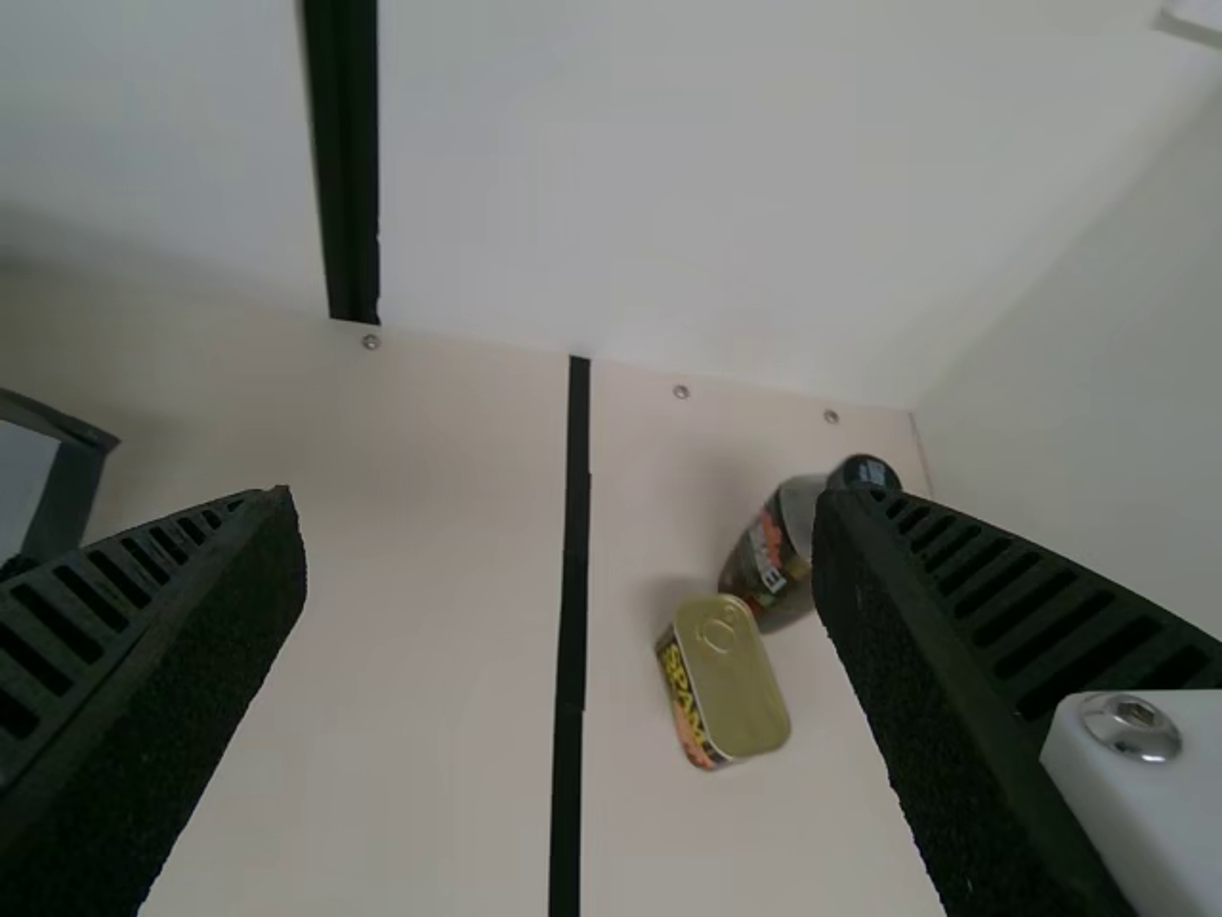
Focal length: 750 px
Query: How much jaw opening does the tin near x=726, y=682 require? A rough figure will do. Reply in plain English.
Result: The breadth of the tin near x=726, y=682 is about 0.07 meters.
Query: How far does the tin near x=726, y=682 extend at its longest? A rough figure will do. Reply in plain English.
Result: A ruler laid along the tin near x=726, y=682 would read about 0.10 meters.
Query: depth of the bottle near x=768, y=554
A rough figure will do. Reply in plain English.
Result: The range from the camera to the bottle near x=768, y=554 is 0.46 meters.
